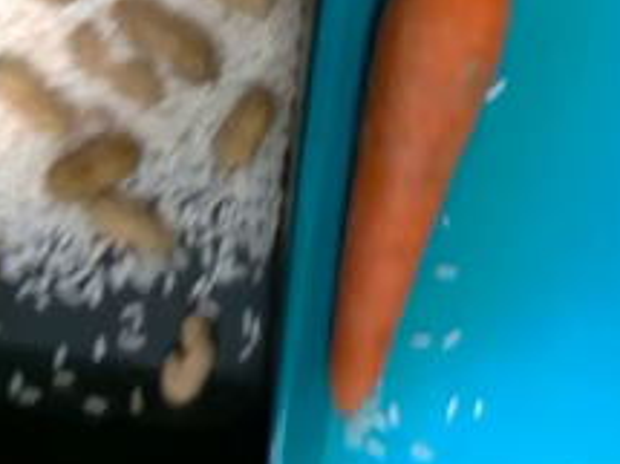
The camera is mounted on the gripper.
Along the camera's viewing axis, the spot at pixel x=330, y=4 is 22.2 cm out.
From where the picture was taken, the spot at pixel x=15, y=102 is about 24.9 cm away.
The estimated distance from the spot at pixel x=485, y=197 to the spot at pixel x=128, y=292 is 10.4 cm.
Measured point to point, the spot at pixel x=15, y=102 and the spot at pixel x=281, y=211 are 7.4 cm apart.
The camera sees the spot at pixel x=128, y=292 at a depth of 26.9 cm.
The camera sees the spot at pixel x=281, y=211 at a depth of 25.3 cm.
